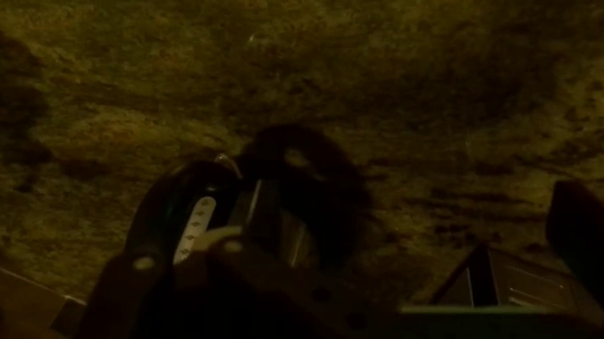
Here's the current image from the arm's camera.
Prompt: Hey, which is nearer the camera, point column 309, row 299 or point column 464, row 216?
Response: point column 309, row 299

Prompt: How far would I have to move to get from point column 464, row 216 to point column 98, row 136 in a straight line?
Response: approximately 14 inches

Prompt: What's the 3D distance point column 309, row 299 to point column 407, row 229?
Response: approximately 17 inches

